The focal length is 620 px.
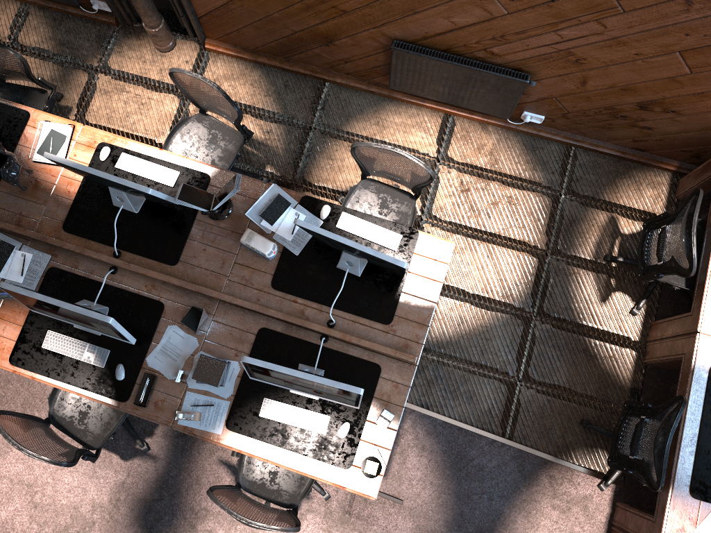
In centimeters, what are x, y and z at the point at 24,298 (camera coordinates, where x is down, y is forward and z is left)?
(19, 363, 195)

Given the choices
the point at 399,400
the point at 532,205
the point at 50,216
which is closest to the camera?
the point at 399,400

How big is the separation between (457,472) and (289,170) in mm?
2695

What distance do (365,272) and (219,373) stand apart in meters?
1.14

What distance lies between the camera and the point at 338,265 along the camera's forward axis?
4.04 m

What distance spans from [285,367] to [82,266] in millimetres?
1705

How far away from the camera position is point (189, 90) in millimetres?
4305

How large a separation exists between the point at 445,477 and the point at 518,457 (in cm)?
56

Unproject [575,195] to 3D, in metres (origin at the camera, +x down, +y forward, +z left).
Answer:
(-0.58, 4.98, -1.78)

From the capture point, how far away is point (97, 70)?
5.27 m

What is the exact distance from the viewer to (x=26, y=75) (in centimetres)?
444

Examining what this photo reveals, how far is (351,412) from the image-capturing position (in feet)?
12.8

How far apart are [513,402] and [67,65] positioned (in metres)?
4.63

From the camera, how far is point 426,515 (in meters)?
4.48

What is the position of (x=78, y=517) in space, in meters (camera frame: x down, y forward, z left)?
(1.83, 4.50, 2.03)

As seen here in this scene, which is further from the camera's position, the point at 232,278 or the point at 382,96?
the point at 382,96

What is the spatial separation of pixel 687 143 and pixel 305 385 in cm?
340

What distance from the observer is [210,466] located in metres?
4.57

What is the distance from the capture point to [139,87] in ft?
17.1

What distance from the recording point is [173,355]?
4008 mm

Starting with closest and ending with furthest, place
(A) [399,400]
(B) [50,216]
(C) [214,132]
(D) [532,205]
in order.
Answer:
1. (A) [399,400]
2. (B) [50,216]
3. (C) [214,132]
4. (D) [532,205]

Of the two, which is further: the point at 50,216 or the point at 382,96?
the point at 382,96

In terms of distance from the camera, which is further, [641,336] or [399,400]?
[641,336]
